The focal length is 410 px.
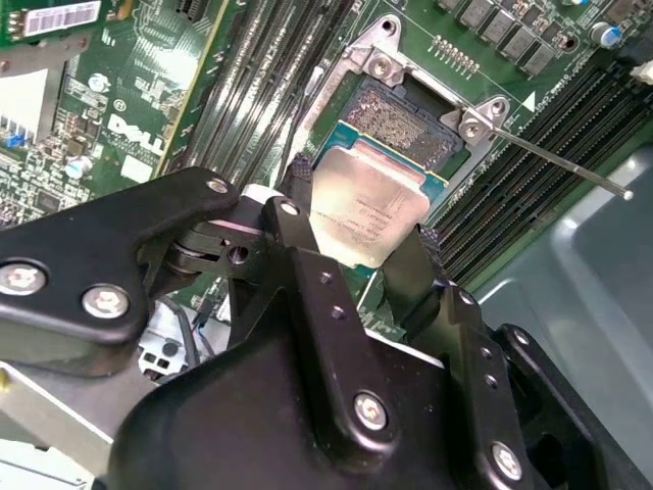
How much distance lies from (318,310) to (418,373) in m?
0.028

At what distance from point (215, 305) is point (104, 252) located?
18.3cm

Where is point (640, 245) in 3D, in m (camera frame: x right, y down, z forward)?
(0.124, 0.001, 0.157)

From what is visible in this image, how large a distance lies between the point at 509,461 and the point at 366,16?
0.149 meters

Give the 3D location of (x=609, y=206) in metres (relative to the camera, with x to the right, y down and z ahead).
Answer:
(0.127, -0.016, 0.179)

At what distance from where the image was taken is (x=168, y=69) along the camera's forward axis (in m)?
0.168

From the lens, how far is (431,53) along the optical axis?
0.515 feet

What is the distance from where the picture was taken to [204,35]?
160 millimetres

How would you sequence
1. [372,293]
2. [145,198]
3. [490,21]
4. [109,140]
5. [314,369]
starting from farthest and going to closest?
[372,293], [109,140], [490,21], [145,198], [314,369]

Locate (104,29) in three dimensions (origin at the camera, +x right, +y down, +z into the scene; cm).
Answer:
(-8.8, -8.6, 16.1)

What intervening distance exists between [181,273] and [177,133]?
0.075 metres

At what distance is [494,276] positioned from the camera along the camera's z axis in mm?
215

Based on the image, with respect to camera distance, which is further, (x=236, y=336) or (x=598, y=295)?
(x=598, y=295)

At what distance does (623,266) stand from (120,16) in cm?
21.5

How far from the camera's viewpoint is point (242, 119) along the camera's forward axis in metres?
0.175

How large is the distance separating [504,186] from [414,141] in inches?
1.86

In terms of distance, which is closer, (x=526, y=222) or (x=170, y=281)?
(x=170, y=281)

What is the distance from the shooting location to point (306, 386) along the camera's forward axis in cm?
6.8

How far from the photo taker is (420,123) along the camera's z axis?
170 mm

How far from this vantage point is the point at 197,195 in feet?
0.318

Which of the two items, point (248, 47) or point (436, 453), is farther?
point (248, 47)

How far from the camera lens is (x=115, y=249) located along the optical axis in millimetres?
71

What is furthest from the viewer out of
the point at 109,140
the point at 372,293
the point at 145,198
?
the point at 372,293
